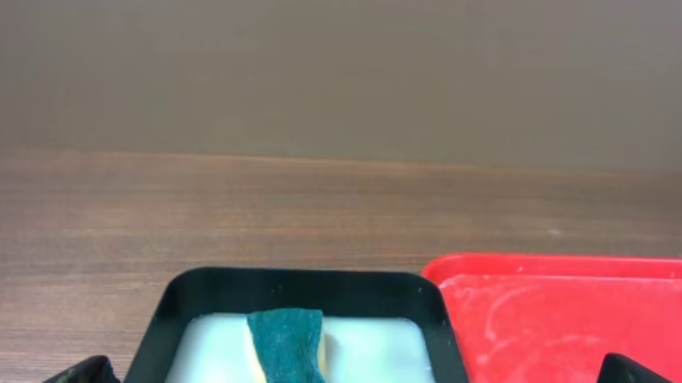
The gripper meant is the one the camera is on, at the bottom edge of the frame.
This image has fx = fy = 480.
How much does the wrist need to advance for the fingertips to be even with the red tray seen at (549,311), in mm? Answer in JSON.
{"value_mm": 238}
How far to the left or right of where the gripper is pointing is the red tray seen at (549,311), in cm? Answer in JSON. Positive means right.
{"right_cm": 15.4}
